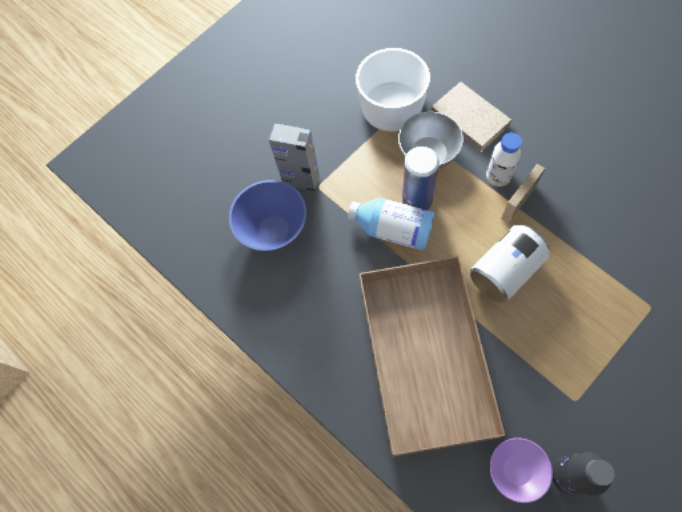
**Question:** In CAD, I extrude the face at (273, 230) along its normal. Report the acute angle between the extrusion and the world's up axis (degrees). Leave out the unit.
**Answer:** 0

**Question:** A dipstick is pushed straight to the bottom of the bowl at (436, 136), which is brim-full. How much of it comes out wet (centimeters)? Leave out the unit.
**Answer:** 5

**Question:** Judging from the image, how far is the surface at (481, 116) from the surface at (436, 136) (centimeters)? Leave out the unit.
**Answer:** 9

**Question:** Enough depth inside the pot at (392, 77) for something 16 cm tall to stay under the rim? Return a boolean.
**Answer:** False

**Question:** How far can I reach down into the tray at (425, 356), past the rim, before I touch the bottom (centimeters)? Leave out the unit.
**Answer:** 4

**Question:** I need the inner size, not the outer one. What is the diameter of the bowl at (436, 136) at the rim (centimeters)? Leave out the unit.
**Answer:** 11

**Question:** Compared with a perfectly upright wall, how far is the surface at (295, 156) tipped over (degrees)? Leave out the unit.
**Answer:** 0

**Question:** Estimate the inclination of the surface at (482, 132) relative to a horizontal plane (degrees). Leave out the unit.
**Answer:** 1

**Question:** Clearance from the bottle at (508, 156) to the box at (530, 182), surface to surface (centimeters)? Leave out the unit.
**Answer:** 3

